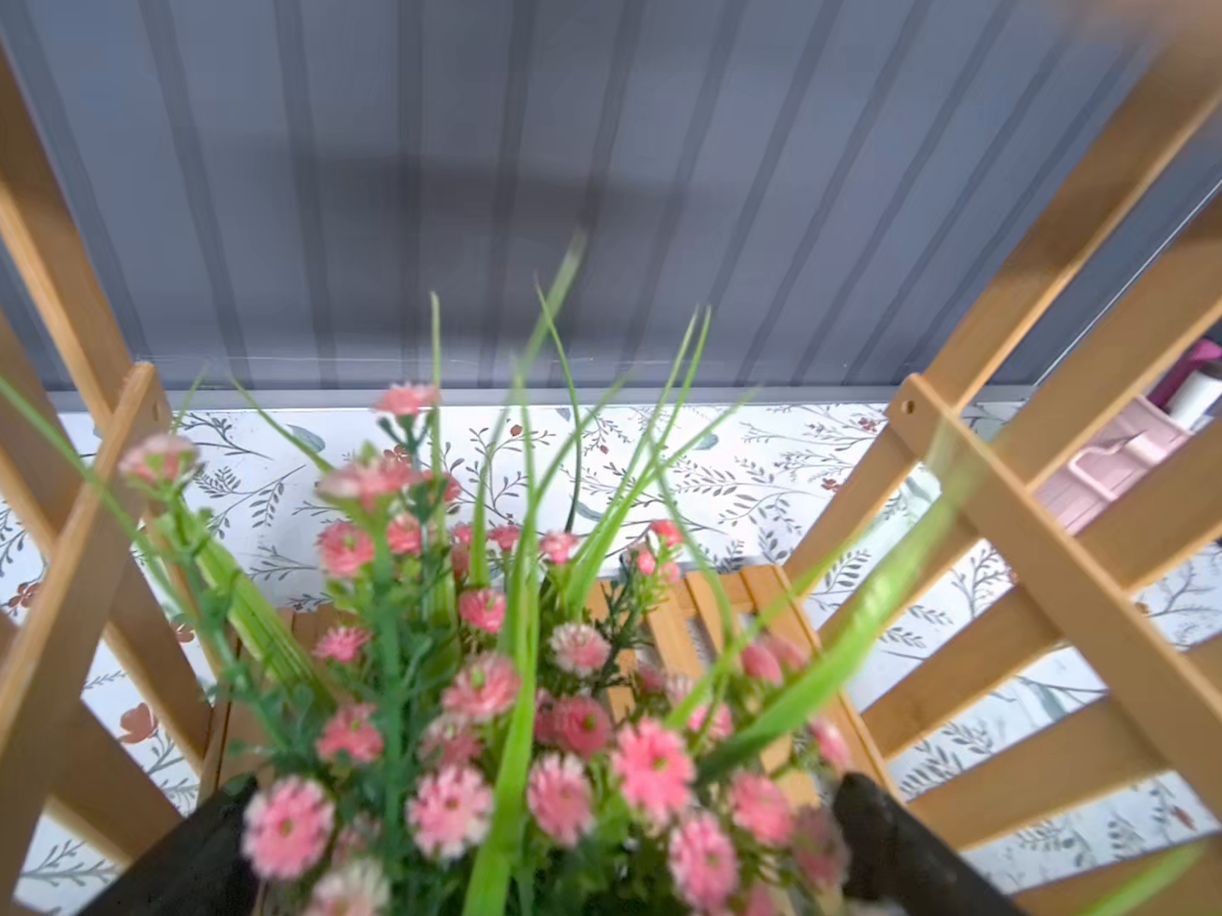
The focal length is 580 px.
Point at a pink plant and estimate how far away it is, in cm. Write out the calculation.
Position in the image: (291, 812)
Opposite edges: (244, 825), (332, 830)
Apparent size = √((332 − 244)² + (830 − 825)²) = 88 px
Physical size ≈ 1.2 cm
Distance = focal length × physical size / apparent size = 580 × 1.2 / 88 = 7.9 cm
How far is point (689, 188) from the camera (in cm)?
37.9
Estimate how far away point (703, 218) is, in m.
0.396
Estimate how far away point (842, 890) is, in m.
0.087
